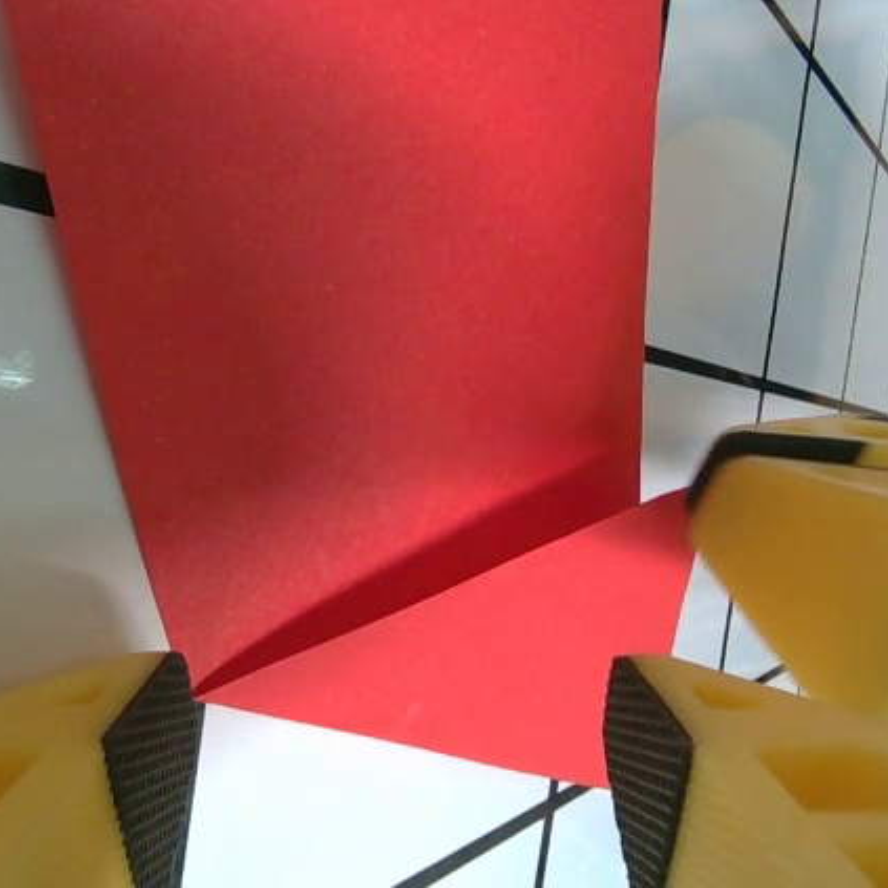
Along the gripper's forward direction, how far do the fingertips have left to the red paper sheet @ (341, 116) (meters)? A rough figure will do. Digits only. 0.05
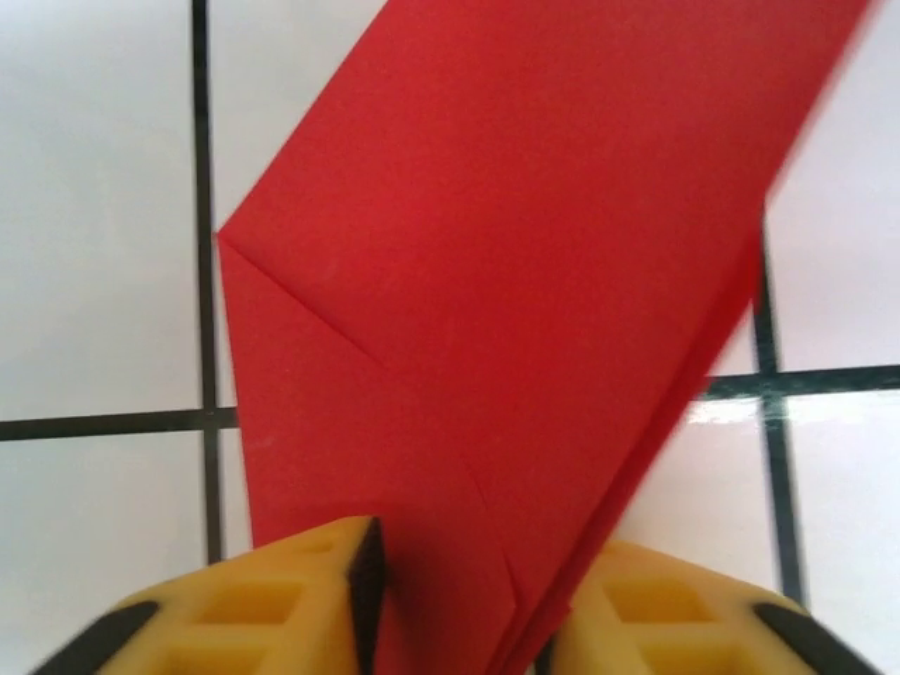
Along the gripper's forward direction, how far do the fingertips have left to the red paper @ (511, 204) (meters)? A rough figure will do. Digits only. 0.03
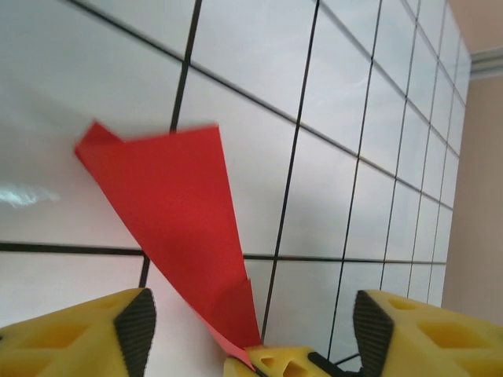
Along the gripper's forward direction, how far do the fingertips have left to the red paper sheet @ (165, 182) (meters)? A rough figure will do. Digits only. 0.08
